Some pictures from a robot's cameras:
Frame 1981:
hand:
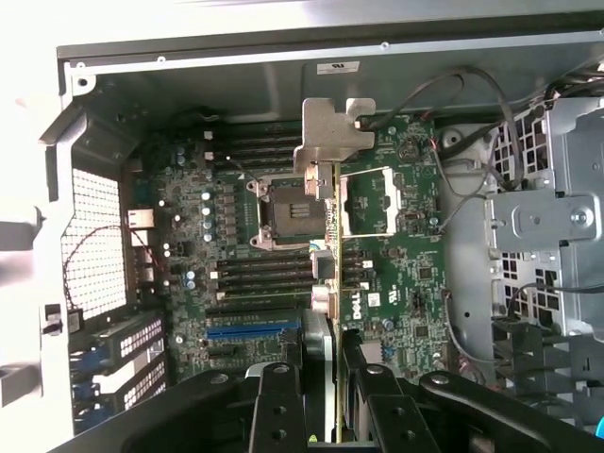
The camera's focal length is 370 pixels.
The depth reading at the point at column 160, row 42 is 22.8cm.
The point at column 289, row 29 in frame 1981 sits 22.8cm from the camera.
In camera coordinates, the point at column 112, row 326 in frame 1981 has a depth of 29.4cm.
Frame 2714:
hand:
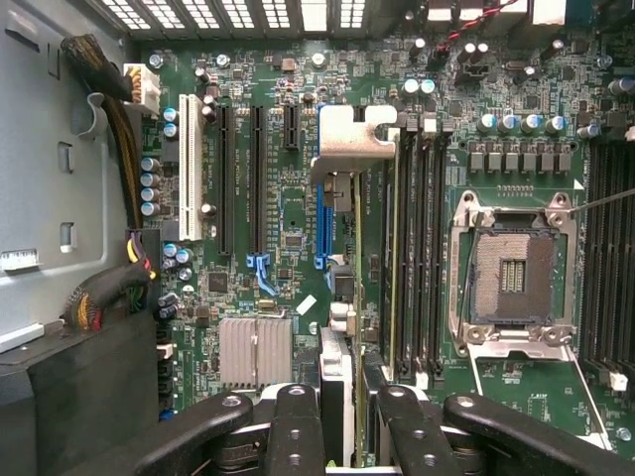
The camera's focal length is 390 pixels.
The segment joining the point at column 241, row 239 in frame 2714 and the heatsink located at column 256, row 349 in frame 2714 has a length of 6.9cm.
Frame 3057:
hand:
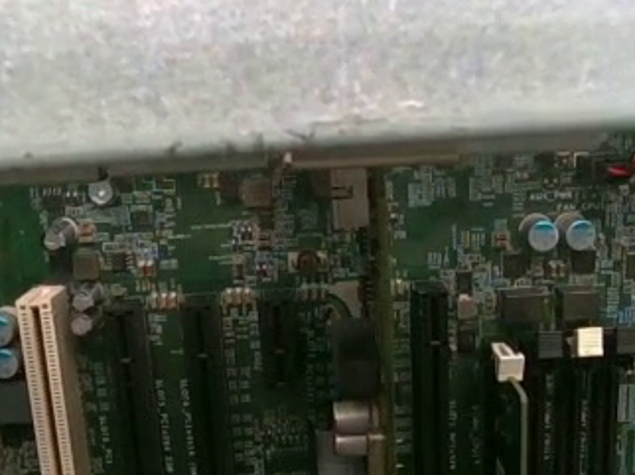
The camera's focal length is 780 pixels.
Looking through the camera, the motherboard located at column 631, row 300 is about 21.2cm away.
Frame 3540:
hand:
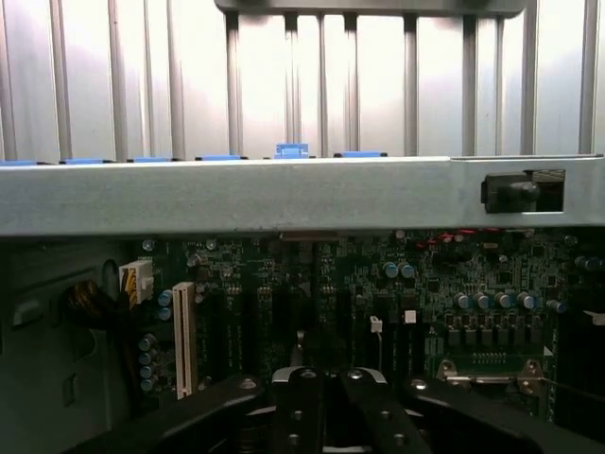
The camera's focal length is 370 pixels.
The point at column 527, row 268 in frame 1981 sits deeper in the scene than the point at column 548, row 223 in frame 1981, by 4.6cm.
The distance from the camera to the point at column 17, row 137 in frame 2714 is 15.8cm.
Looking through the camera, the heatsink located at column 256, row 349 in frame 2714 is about 24.3cm away.
